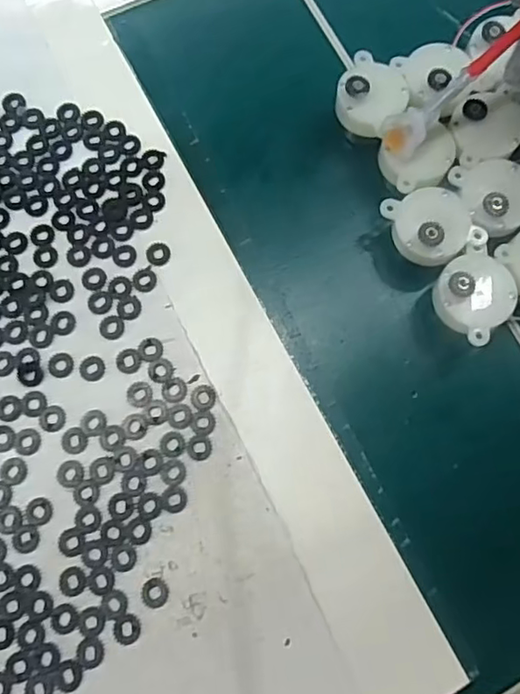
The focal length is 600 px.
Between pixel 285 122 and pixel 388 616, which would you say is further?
pixel 285 122

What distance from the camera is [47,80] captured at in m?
0.28

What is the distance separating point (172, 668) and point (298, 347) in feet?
0.44

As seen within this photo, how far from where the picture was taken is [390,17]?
0.957ft

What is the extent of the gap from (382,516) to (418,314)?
0.09m

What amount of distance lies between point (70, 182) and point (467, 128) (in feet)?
0.60

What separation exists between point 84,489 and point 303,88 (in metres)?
0.21

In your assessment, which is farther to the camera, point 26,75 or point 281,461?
point 26,75

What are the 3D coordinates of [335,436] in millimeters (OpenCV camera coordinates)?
(33, 37, 258)

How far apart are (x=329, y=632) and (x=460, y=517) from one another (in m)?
0.07

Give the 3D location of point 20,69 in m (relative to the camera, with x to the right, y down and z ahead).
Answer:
(-0.116, -0.136, 0.284)

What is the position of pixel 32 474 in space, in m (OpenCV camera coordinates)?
(-0.092, 0.051, 0.254)

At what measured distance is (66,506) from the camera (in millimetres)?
251

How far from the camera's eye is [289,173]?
0.914ft

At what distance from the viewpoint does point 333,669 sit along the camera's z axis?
0.798 feet

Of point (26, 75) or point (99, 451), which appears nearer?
point (99, 451)

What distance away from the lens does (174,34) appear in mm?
291

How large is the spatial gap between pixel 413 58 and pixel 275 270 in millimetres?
117

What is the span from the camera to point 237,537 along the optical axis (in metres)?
0.25

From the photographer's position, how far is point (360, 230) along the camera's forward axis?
0.894ft

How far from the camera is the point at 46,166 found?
277 millimetres
